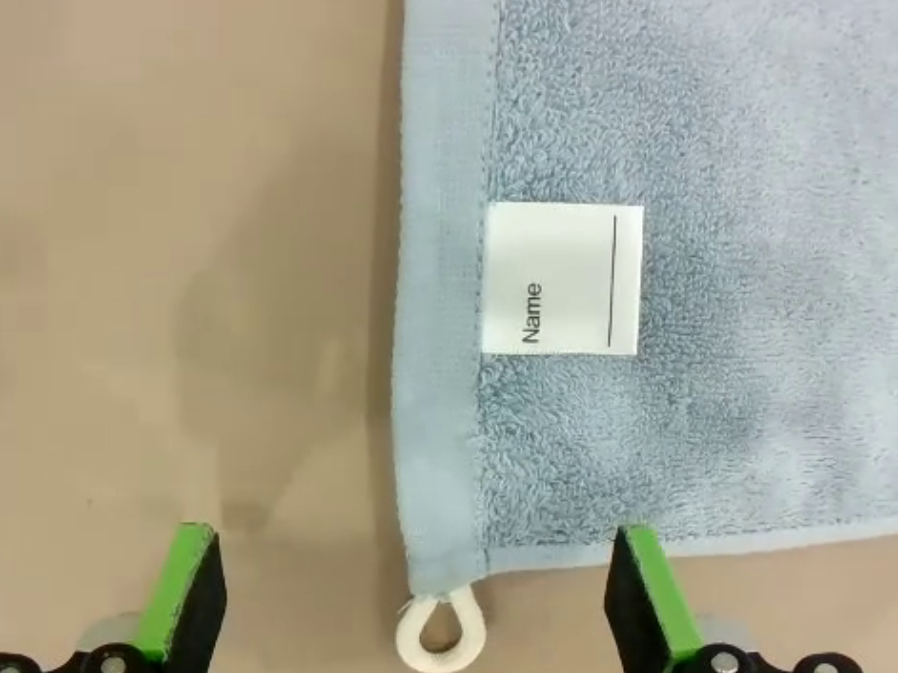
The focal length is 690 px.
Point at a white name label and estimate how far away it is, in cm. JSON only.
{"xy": [565, 275], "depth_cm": 14.0}
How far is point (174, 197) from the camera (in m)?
0.13
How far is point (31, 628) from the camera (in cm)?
16.2
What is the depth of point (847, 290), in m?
0.14
